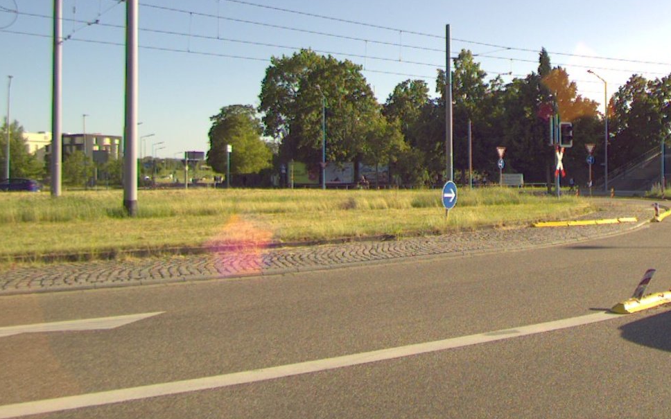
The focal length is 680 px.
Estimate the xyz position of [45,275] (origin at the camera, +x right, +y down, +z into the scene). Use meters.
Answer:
(-3.35, 0.72, 8.79)

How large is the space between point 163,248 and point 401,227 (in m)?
4.45

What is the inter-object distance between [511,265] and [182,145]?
59.6m

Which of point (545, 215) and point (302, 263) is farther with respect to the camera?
point (545, 215)

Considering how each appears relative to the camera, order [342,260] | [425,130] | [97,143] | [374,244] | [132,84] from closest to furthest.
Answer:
[342,260] → [374,244] → [132,84] → [425,130] → [97,143]

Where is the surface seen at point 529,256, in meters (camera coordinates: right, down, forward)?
(3.02, 0.72, 10.37)

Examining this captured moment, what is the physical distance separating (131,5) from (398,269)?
12477mm

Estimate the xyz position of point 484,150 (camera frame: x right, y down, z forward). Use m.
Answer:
(13.84, -5.22, 62.02)

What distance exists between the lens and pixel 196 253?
34.3 ft

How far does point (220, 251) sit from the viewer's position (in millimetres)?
10623

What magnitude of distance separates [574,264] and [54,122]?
2168cm

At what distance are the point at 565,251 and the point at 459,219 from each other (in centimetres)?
371

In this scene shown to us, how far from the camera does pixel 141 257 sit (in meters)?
10.2

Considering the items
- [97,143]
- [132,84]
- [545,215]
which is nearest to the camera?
[545,215]

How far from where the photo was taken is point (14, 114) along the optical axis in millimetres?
75053

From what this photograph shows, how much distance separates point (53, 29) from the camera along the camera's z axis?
2604 centimetres

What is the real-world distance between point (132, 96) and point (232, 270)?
10817 mm

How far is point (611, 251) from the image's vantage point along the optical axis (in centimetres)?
1083

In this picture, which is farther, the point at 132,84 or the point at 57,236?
the point at 132,84

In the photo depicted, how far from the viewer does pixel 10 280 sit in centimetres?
873

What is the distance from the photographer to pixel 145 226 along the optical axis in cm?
1326

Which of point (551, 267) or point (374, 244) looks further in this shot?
point (374, 244)

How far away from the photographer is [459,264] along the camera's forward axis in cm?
953
